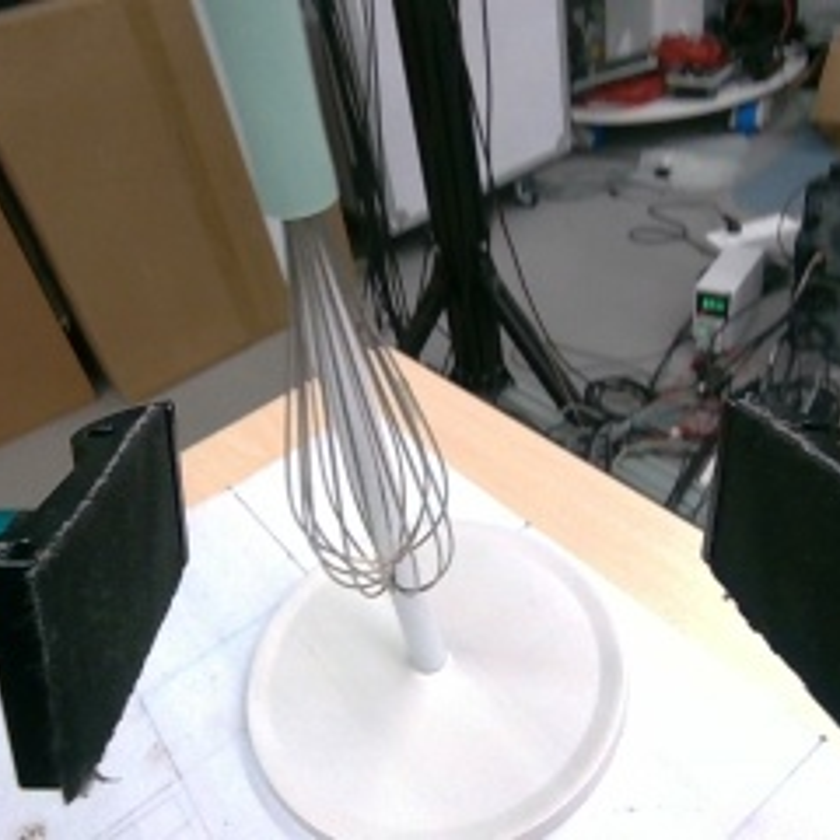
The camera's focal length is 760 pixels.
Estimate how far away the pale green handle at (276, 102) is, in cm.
19.8
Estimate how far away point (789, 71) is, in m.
2.537
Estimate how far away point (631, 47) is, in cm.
268.4
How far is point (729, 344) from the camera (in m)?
1.592
